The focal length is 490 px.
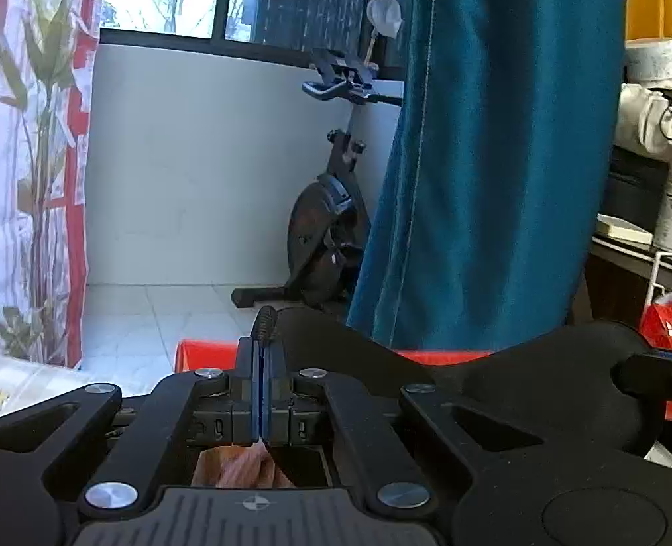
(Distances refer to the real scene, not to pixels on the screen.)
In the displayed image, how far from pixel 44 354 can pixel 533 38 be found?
930mm

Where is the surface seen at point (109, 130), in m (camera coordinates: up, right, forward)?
(0.557, -0.879, 1.741)

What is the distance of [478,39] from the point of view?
19.27 inches

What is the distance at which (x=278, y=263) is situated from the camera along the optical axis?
7.298 ft

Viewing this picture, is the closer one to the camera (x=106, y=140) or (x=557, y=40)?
(x=557, y=40)

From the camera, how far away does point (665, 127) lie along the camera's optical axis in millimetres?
567

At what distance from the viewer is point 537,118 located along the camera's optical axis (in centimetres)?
50.3

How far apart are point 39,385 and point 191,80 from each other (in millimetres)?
1640

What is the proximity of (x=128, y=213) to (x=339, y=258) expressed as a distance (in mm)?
911

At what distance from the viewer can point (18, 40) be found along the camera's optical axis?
0.534 metres

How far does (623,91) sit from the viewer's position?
649mm

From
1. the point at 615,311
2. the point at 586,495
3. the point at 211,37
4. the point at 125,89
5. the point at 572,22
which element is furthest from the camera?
the point at 211,37

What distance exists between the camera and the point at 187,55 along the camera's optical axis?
177.3cm

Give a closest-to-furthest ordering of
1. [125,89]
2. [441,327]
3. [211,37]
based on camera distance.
1. [441,327]
2. [125,89]
3. [211,37]

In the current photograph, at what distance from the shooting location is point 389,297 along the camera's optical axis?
0.577m

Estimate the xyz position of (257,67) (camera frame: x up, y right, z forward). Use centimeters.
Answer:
(84.7, -31.0, 191.1)

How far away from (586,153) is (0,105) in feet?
2.469

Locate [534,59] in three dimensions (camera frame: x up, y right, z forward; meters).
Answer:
(0.226, 0.227, 0.479)

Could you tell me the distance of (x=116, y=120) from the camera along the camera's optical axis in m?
1.738

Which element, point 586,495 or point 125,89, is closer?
point 586,495

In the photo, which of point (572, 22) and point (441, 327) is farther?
point (441, 327)

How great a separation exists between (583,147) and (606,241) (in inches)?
5.60

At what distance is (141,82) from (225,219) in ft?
2.235
